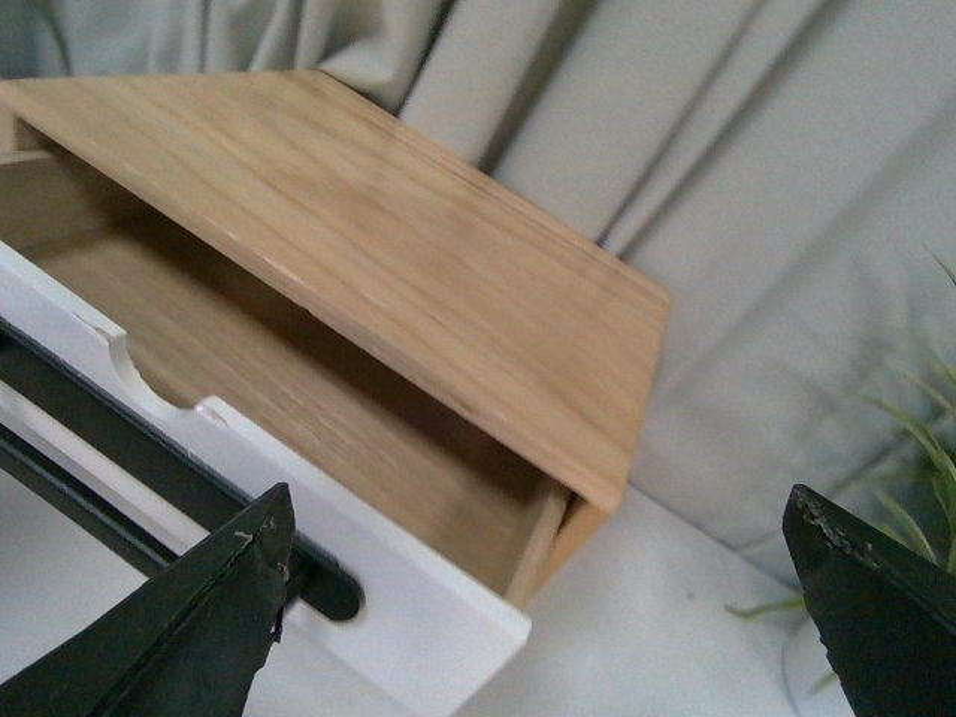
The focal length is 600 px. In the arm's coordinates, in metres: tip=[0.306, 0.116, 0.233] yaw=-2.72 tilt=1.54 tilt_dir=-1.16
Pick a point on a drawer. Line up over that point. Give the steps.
Drawer: pixel (432, 596)
Spot straight below the gripper: below the picture
Offset right in the picture ≈ 0.021 m
Offset up in the picture ≈ 0.056 m
Picture right, in the arm's axes = (cos(yaw), sin(yaw)) = (cos(-2.72), sin(-2.72)) = (-0.912, -0.409)
Picture up, in the arm's axes = (-sin(yaw), cos(yaw)) = (0.409, -0.912)
Move = offset right * picture right + offset up * picture up = 0.021 * (-0.912, -0.409) + 0.056 * (0.409, -0.912) = (0.004, -0.060) m
New position = tip + move = (0.306, 0.116) + (0.004, -0.060) = (0.310, 0.056) m
Length of the move = sqrt(0.004^2 + (-0.060)^2) = 0.060 m
Lined up already (within 0.02 m)? 0.060 >= 0.02, so no
